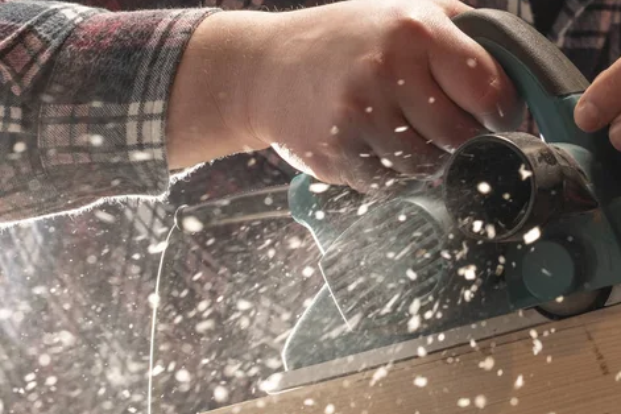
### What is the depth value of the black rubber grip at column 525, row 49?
0.607 m

